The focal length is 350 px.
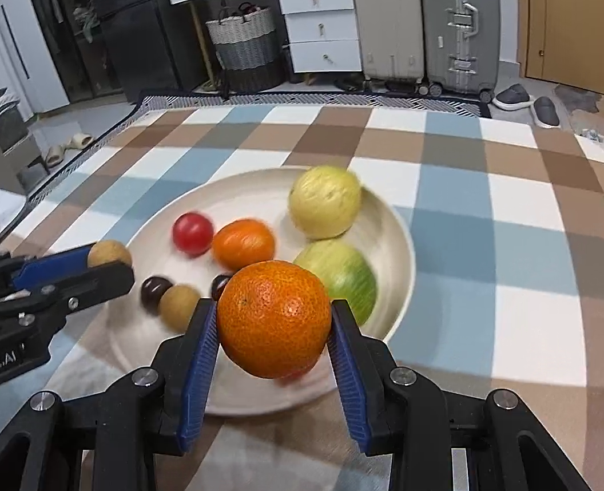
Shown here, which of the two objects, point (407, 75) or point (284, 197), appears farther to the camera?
point (407, 75)

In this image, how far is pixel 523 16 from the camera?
4.640ft

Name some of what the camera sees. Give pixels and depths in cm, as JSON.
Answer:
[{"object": "orange", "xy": [274, 319], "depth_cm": 10.7}]

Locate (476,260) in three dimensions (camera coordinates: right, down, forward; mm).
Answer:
(125, 12, 230)

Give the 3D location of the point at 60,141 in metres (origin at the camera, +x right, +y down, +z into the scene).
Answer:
(-1.682, -0.715, 1.961)

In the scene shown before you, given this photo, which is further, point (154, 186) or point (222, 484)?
point (154, 186)

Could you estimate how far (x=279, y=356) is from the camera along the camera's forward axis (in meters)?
0.107

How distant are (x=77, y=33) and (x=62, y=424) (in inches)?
115.62

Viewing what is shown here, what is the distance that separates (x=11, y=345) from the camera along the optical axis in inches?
3.49

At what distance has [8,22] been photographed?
1835 mm

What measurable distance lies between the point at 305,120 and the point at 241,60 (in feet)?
5.176

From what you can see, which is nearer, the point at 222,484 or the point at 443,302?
the point at 222,484

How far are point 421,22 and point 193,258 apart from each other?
1.589 metres

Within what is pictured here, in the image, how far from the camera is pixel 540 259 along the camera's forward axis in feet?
0.716

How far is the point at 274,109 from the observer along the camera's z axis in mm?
460

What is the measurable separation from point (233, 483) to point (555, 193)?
33.8cm

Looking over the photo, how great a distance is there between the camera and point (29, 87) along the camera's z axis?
7.783 feet

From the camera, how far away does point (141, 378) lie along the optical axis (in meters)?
0.074
